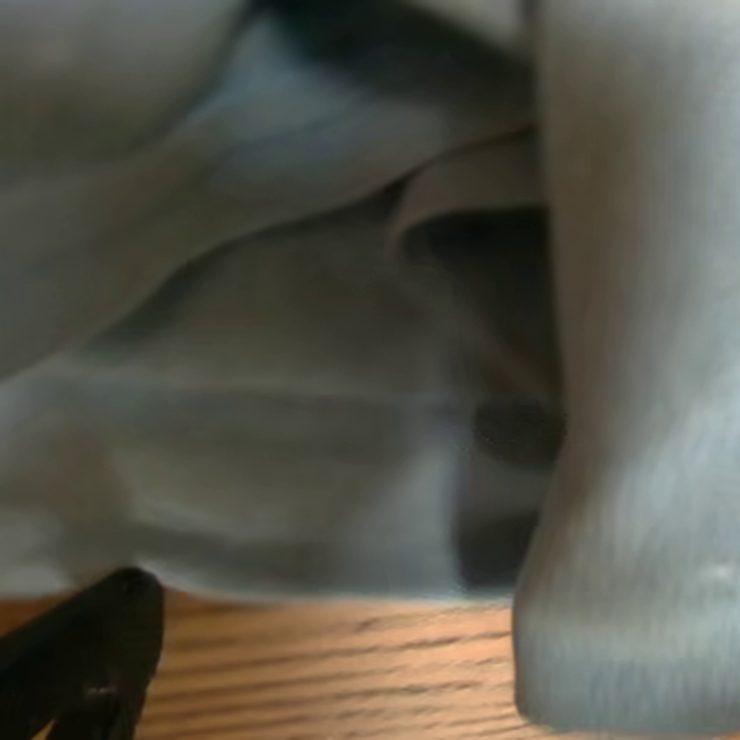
The beige cloth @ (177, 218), left of the hand or right of it? Answer: Left.
How far is the beige cloth beyond where the jaws currently end, along the gripper axis? Answer: Approx. 0.4 inches.
How big a vertical shift, in the gripper's own frame, aims the gripper at the beige cloth? Answer: Up 2.1 inches.
